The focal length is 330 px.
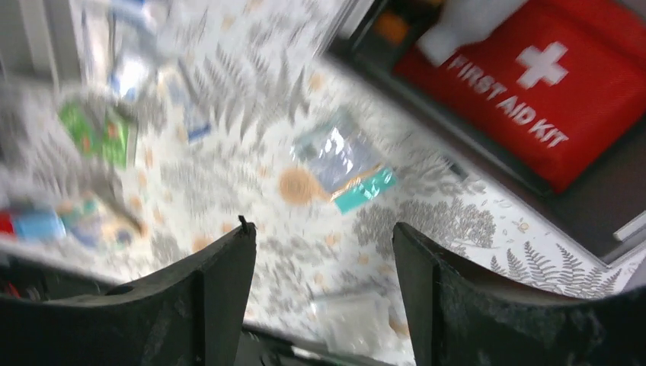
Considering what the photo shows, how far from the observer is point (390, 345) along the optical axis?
1.422ft

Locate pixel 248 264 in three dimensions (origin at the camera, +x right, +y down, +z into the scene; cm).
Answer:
(-3.2, 3.2, 13.4)

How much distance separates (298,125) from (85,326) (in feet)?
1.06

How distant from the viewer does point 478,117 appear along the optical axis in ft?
0.95

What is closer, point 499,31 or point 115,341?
point 115,341

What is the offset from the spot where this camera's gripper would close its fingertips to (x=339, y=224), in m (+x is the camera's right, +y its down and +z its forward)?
(0.017, 0.027, 0.246)

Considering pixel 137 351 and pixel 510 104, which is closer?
pixel 137 351

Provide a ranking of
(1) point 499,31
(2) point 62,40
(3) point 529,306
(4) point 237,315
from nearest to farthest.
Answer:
1. (3) point 529,306
2. (4) point 237,315
3. (1) point 499,31
4. (2) point 62,40

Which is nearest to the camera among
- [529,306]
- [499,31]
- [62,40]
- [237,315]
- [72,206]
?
[529,306]

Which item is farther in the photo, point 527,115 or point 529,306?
point 527,115

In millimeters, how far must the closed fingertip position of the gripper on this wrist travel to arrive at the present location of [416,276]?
50

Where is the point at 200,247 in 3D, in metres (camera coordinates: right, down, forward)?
(-0.174, 0.084, 0.456)

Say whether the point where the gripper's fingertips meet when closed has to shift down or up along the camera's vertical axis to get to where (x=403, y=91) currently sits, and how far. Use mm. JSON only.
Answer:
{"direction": "up", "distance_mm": 105}

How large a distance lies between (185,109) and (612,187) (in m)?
0.41

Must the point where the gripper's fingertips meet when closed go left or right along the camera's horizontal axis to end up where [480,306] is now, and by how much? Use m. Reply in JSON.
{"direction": "right", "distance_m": 0.031}

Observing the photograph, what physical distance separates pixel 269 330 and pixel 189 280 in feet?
1.48

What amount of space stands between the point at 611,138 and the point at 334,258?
0.30 m

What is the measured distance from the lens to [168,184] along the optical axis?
0.43m

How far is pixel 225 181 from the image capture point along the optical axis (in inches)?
16.01

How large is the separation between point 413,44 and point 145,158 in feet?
1.14

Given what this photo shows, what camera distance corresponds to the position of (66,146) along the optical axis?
439 millimetres

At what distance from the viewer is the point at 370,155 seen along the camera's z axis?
34.6 cm

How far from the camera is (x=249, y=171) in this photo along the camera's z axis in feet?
1.29

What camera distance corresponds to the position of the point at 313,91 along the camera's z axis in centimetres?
34.3

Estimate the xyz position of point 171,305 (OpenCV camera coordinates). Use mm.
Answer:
(-33, 25, 69)

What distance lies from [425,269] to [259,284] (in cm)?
39.4

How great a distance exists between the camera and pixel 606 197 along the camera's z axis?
25.6 cm
